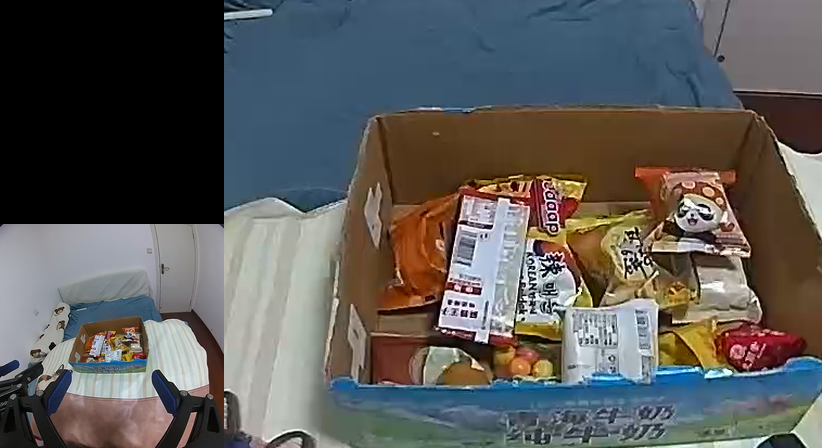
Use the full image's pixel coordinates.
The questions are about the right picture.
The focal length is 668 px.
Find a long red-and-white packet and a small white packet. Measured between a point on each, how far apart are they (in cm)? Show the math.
Long red-and-white packet: at (479, 265), depth ~ 50.5 cm
Small white packet: at (608, 342), depth ~ 45.3 cm
Offset in the image plane ~ 10.4 cm
Depth offset = 50.5 - 45.3 = 5.2 cm
Distance = sqrt(offset in the image plane**2 + depth offset**2) = sqrt(10.4**2 + 5.2**2) = 11.6 cm
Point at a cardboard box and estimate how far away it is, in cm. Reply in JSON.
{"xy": [587, 274], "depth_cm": 53.9}
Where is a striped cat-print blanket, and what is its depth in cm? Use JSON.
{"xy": [235, 338], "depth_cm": 49.1}
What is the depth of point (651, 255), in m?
0.513
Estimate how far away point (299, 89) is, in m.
1.413
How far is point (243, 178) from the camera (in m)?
1.213
